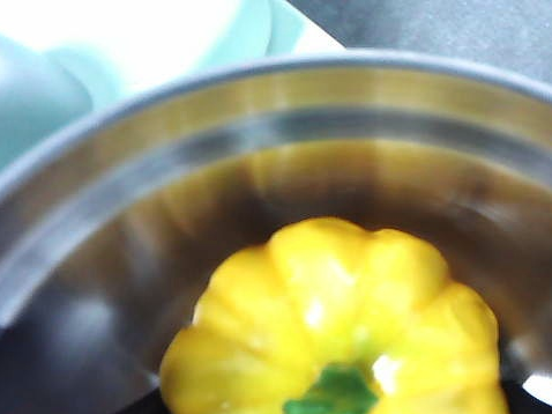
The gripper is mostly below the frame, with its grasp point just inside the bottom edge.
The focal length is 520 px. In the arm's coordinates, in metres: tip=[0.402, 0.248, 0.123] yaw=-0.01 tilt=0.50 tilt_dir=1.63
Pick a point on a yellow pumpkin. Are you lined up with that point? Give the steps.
Yellow pumpkin: pixel (335, 382)
Where the gripper would land: (341, 401)
Error right in the picture ≈ 0.000 m
Error up in the picture ≈ 0.006 m
Picture right, in the arm's axes = (cos(yaw), sin(yaw)) = (cos(-0.01), sin(-0.01)) = (1.000, -0.010)
Picture up, in the arm's axes = (-sin(yaw), cos(yaw)) = (0.010, 1.000)
Move = error right * picture right + error up * picture up = 0.000 * (1.000, -0.010) + 0.006 * (0.010, 1.000) = (0.000, 0.006) m
Goal = tip + move = (0.402, 0.248) + (0.000, 0.006) = (0.402, 0.254) m
Length of the move = sqrt(0.000^2 + 0.006^2) = 0.006 m
Lined up (within 0.02 m)? 0.006 < 0.02, so yes
